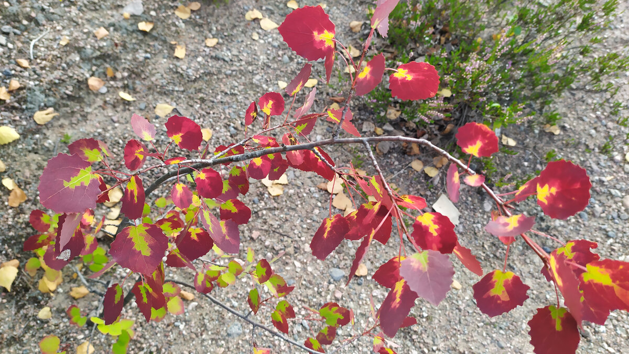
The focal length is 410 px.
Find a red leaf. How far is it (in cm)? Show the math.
Location: (68, 184)
Edge pixels: (43, 171), (95, 200)
Size in the image = sqrt((95 - 43)^2 + (200 - 171)^2) = 60 px
Real size ≈ 5.5 cm
Distance = focal length * real size / size in the image = 410 * 5.5 / 60 = 37.6 cm
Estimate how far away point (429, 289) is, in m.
0.314
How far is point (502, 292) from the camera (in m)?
0.370
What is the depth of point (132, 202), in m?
0.422
